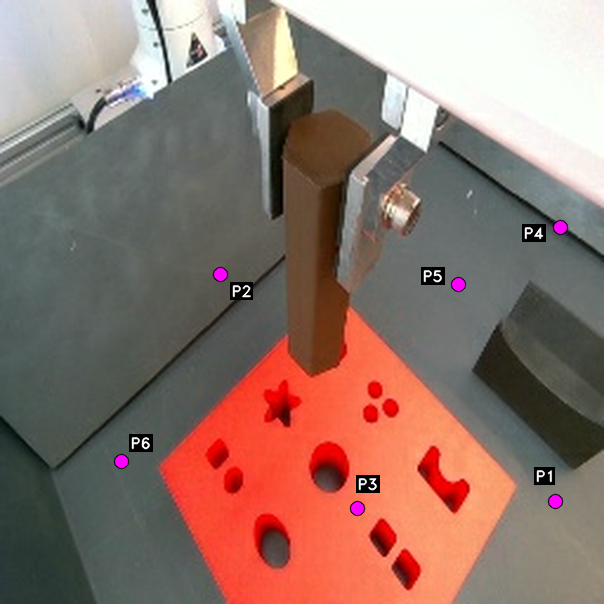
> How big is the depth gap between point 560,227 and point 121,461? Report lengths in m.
0.121
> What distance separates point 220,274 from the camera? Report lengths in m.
0.464
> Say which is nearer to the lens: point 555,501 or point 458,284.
point 555,501
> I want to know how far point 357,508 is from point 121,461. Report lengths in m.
0.254
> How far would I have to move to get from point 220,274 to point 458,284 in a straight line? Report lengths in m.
0.308
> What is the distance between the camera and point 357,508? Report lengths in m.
0.318
